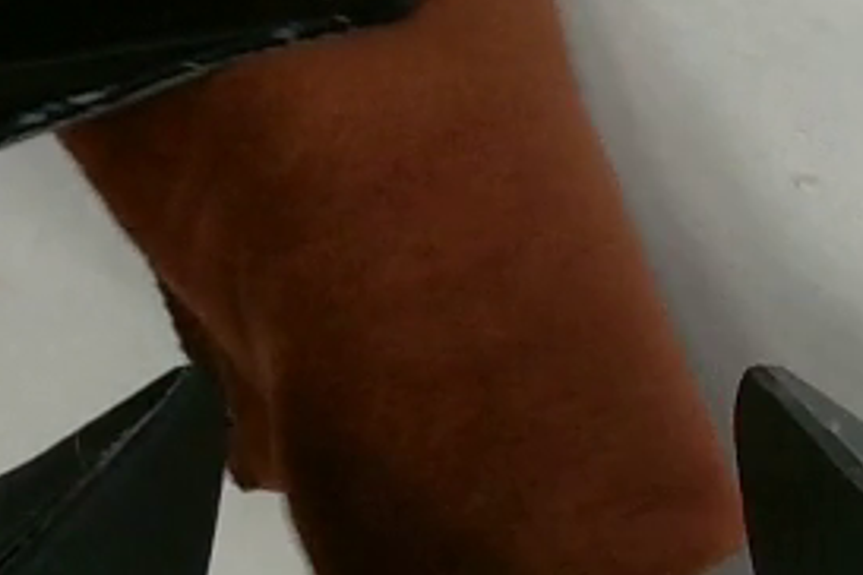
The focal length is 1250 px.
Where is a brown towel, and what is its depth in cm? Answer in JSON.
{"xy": [377, 219], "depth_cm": 16.9}
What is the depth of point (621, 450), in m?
0.16
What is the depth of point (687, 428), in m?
0.17
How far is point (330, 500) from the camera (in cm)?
16.6
